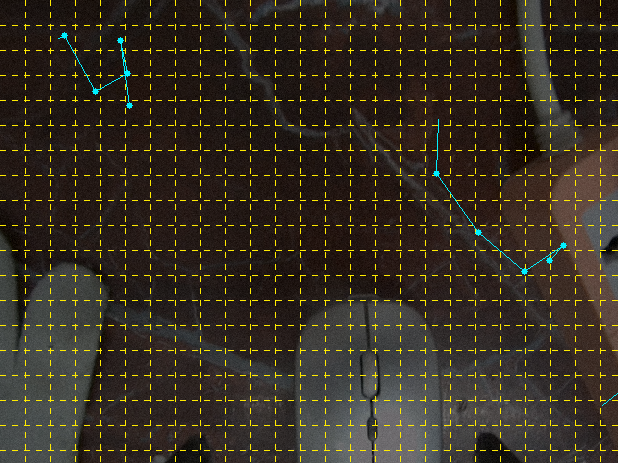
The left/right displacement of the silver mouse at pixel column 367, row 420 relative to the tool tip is 9 mm right.
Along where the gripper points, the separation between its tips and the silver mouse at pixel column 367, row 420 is 24 mm.
